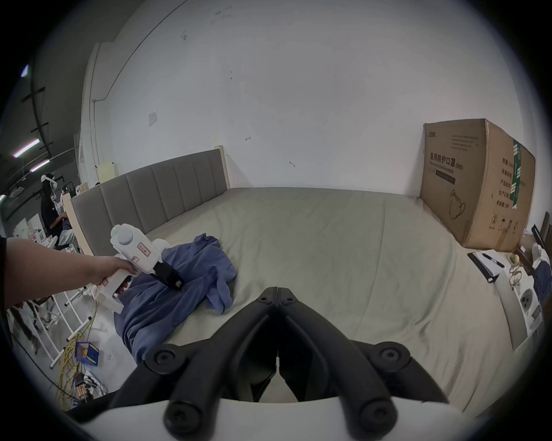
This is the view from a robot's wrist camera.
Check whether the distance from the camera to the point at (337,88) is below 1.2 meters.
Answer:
Yes.
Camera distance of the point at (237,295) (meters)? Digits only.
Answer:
0.357
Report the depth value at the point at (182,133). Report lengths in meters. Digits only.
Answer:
1.348
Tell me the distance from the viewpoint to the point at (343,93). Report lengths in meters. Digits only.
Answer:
0.754
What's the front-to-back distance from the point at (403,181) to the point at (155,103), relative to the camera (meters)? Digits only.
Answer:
0.448
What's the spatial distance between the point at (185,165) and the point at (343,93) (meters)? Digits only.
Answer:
1.108
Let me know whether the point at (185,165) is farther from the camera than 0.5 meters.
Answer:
Yes.
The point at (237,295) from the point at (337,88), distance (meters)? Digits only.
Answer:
1.179
